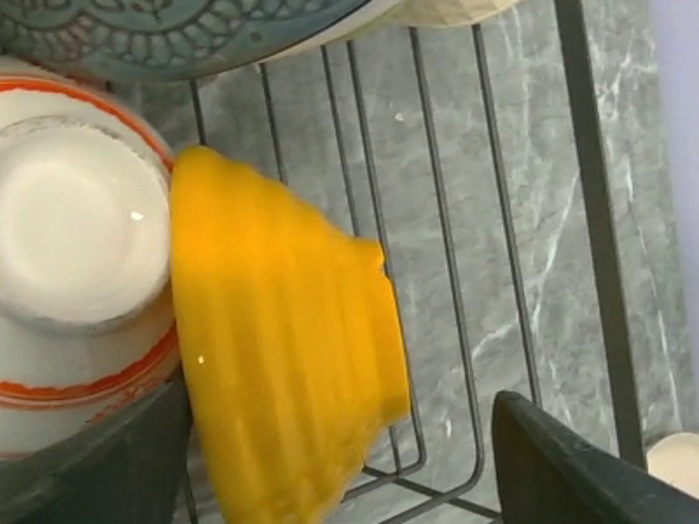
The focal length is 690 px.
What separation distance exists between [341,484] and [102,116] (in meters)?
0.11

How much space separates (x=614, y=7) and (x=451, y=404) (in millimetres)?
310

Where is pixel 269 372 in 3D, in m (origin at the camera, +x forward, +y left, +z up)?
(0.158, 0.018, -0.026)

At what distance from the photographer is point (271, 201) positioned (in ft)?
0.58

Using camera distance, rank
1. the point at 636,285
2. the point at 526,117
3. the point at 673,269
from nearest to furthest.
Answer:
the point at 526,117
the point at 636,285
the point at 673,269

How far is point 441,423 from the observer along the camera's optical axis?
1.084 ft

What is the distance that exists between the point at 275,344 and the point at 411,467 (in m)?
0.16

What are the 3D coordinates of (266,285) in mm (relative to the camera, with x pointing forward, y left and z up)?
(161, 19, -6)

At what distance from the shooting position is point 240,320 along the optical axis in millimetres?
156

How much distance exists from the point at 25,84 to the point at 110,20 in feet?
0.09

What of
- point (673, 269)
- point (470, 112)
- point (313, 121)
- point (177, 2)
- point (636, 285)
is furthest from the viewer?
point (673, 269)

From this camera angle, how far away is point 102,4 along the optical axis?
157mm

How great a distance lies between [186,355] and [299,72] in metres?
0.18

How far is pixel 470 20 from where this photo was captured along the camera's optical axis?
24.8 centimetres

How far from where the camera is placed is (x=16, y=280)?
14.7cm

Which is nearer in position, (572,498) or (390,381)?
(572,498)

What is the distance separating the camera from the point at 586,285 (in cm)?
42.0

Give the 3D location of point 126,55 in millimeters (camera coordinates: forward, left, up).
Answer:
(164, 52, 48)

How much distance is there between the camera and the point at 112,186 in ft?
0.53

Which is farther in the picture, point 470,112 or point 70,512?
point 470,112

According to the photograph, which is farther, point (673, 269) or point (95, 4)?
point (673, 269)

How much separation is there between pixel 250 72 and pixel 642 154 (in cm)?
31.0

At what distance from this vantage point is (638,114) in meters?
0.48
